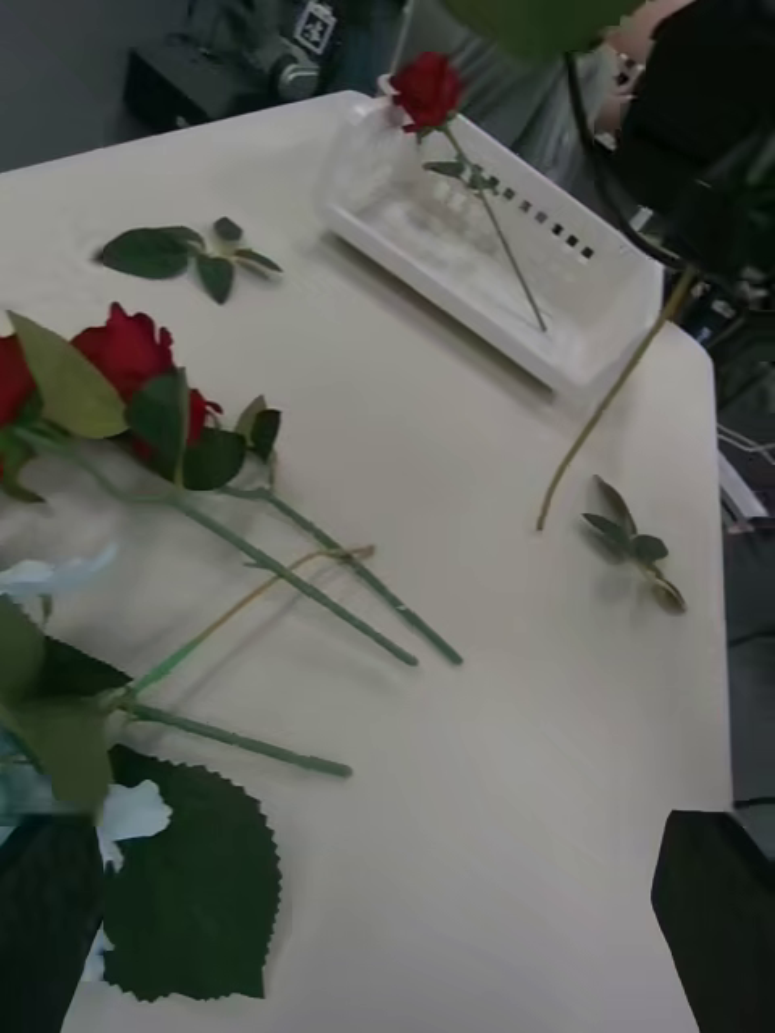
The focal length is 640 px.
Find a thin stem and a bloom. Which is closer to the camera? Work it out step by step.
Thin stem: at (270, 496), depth ≈ 41.8 cm
Bloom: at (428, 91), depth ≈ 62.8 cm
Comparison: 41.8 < 62.8
Closer to the camera: thin stem
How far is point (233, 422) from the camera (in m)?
0.45
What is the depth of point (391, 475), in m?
0.49
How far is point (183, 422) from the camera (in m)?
0.30
